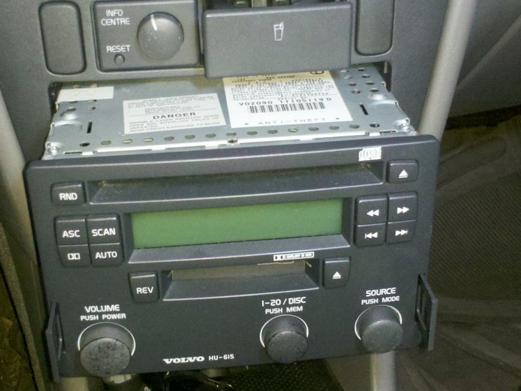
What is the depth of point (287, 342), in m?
0.33
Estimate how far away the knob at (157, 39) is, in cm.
34.0
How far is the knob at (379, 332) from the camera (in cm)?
33.6
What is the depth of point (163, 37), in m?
0.33
